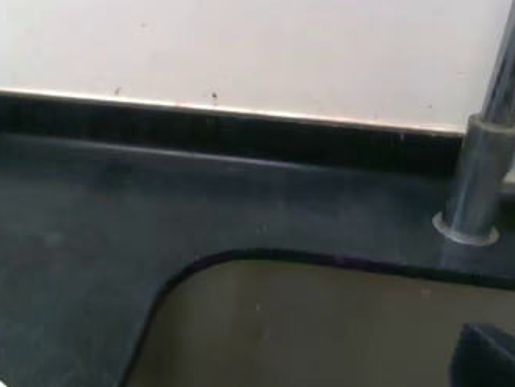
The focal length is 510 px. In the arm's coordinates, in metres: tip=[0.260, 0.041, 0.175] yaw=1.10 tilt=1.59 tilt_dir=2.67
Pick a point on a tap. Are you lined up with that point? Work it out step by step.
Tap: pixel (496, 174)
Spot straight below the gripper: below the picture
Offset right in the picture ≈ 0.213 m
Offset up in the picture ≈ 0.263 m
Picture right, in the arm's axes = (cos(yaw), sin(yaw)) = (cos(1.10), sin(1.10)) = (0.454, 0.891)
Picture up, in the arm's axes = (-sin(yaw), cos(yaw)) = (-0.891, 0.454)
Move = offset right * picture right + offset up * picture up = 0.213 * (0.454, 0.891) + 0.263 * (-0.891, 0.454) = (-0.138, 0.309) m
Target = tip + move = (0.260, 0.041) + (-0.138, 0.309) = (0.122, 0.350) m
Length of the move = sqrt((-0.138)^2 + 0.309^2) = 0.338 m
Lined up (within 0.02 m)? 0.338 >= 0.02, so no
